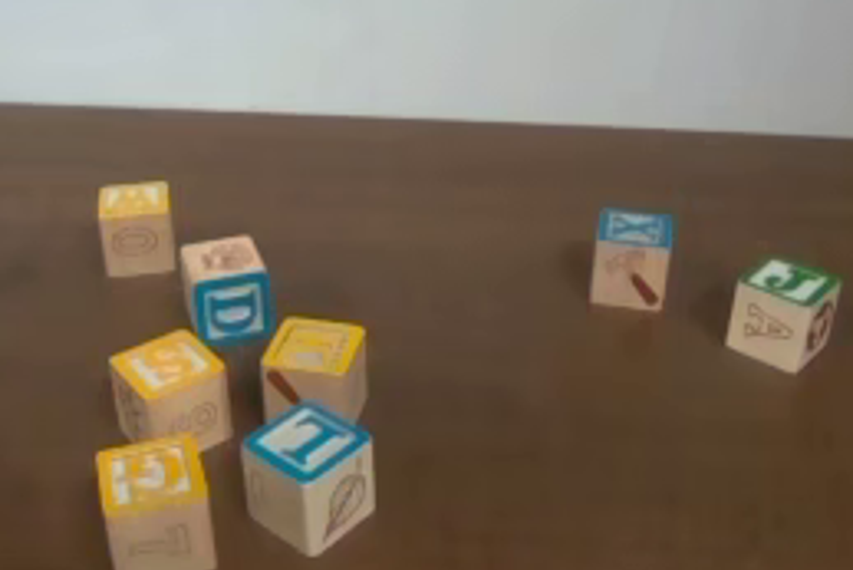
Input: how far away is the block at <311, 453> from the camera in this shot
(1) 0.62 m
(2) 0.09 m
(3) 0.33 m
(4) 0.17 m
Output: 3
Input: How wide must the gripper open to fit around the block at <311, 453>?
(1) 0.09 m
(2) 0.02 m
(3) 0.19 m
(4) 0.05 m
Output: 4
